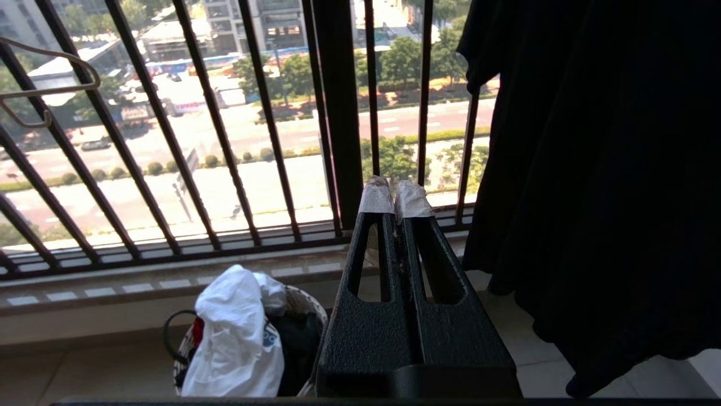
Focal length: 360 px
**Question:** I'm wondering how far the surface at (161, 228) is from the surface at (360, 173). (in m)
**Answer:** About 0.593m.

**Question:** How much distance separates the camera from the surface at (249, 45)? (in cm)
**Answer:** About 77.2cm.

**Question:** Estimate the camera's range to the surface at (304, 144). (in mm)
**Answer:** About 977mm.

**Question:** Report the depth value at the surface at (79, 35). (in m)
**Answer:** About 0.738m.

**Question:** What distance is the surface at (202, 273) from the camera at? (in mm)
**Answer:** About 1114mm.

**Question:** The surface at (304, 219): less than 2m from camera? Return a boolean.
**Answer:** True

